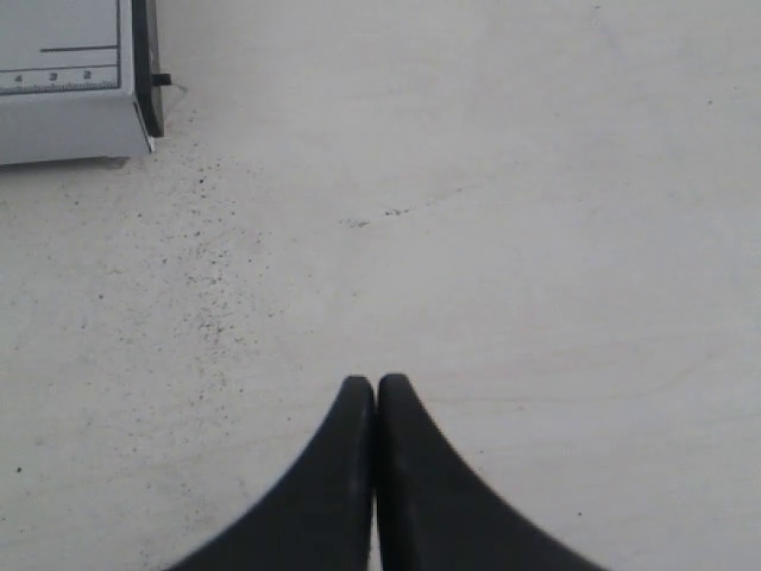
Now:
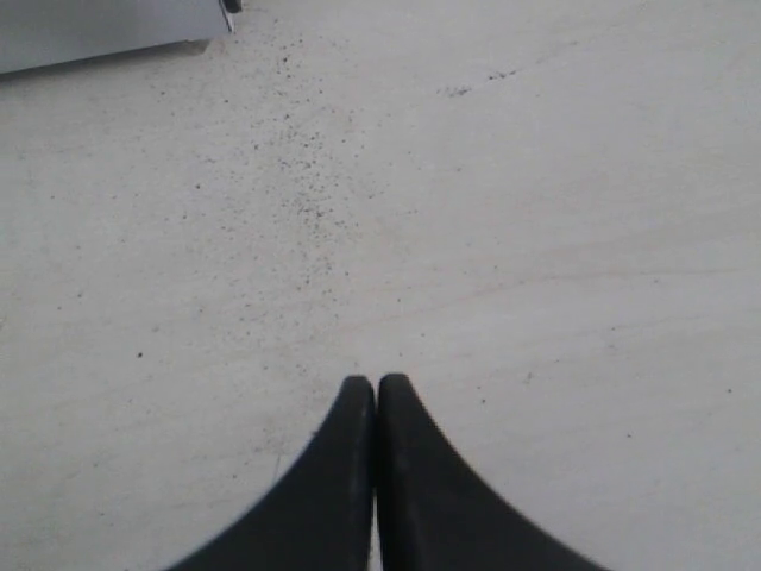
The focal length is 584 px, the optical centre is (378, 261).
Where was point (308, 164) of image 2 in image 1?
[214, 281]
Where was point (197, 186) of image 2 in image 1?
[101, 296]
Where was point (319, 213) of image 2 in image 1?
[219, 329]
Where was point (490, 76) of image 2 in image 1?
[387, 212]
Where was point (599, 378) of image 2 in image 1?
hidden
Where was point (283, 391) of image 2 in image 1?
[165, 511]
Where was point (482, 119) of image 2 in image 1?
[378, 250]
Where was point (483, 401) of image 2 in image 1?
hidden
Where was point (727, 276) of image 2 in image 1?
[580, 406]
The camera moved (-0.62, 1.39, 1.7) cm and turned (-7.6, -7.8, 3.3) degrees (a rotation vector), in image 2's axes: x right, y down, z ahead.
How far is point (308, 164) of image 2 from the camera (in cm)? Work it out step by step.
Same point in image 1: (214, 281)
Lens distortion: small
Without the rotation = (214, 281) rotated by (7.6, 7.8, -3.3) degrees = (296, 211)
Disparity in y = 211 - 164 = 47 px
Pixels from centre = 211 - 261 = -50 px
Depth = (focal length · move down - pixels from centre · move ahead) / disparity = (584 · 1.39 - (-50) · 1.7) / 47 = (811.76 - (-85)) / 47 = 896.76 / 47 = 19.1 cm
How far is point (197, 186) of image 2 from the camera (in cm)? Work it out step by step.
Same point in image 1: (101, 296)
Lens distortion: small
Without the rotation = (101, 296) rotated by (7.6, 7.8, -3.3) degrees = (193, 231)
Disparity in y = 231 - 186 = 45 px
Pixels from centre = 231 - 261 = -30 px
Depth = (focal length · move down - pixels from centre · move ahead) / disparity = (584 · 1.39 - (-30) · 1.7) / 45 = (811.76 - (-51)) / 45 = 862.76 / 45 = 19.2 cm
